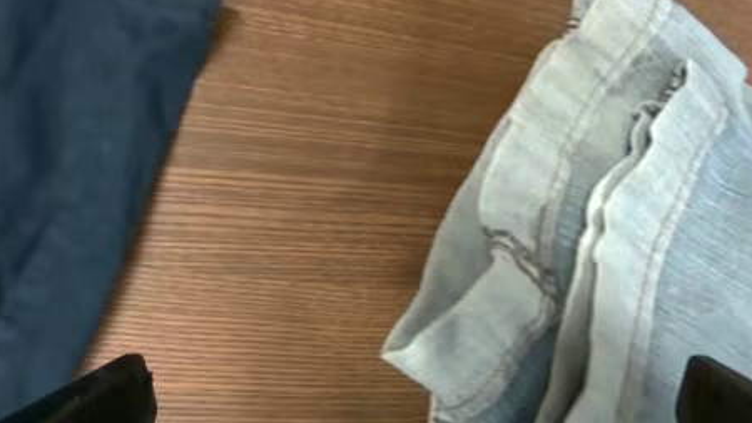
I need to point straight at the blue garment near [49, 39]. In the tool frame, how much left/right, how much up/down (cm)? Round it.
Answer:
Go 13 cm left and 4 cm up.
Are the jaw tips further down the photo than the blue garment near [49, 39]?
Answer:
Yes.
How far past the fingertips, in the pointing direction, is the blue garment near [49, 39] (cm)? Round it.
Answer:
I'd say 12 cm.
